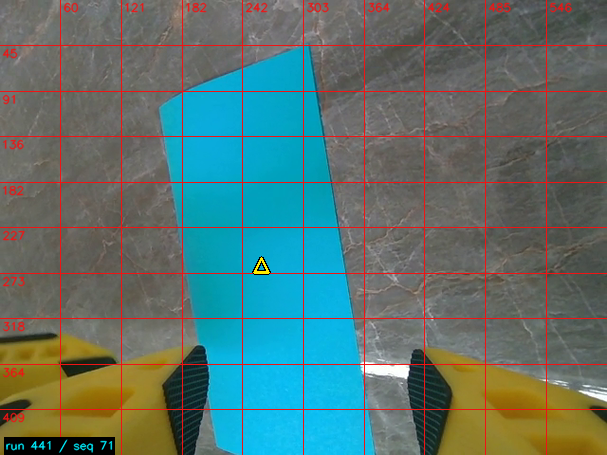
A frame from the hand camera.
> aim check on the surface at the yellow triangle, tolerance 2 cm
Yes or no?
no
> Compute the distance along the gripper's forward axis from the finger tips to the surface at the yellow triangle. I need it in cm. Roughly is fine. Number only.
8
